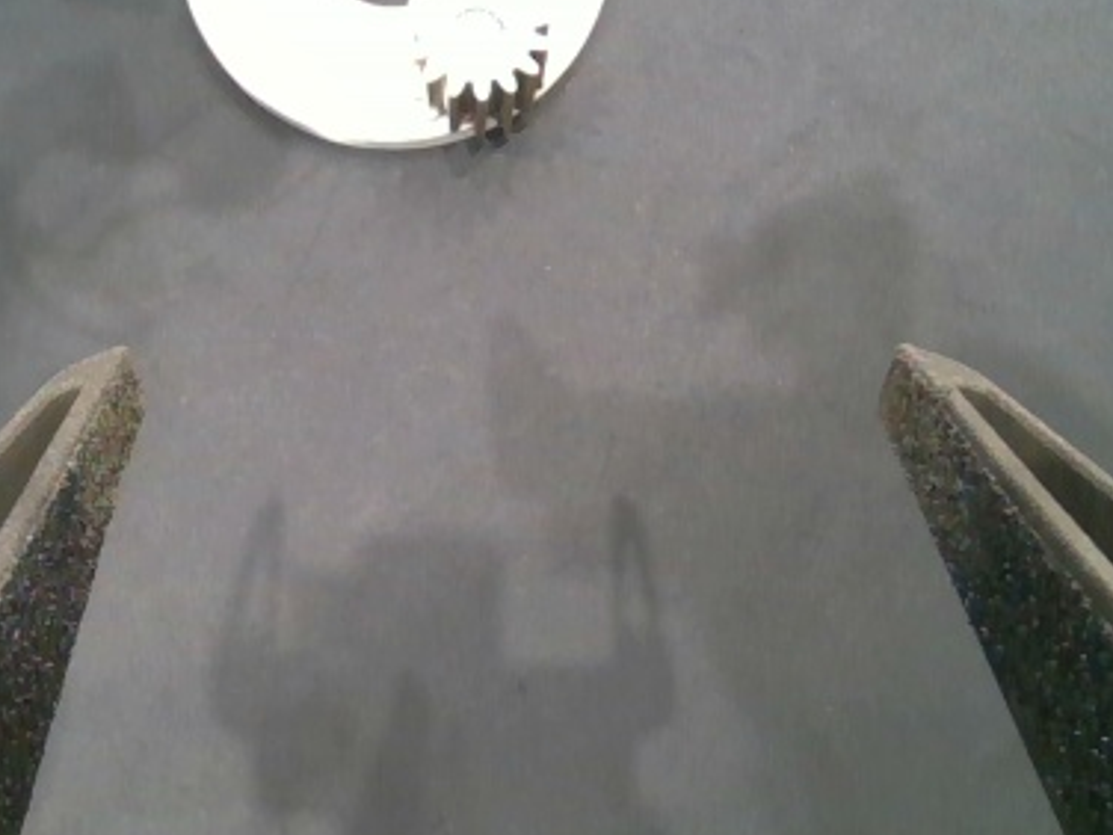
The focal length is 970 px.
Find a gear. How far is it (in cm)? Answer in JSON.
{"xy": [478, 39], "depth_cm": 26.5}
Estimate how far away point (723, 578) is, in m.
0.283
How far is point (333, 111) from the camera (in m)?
0.297
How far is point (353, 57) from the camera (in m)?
0.298
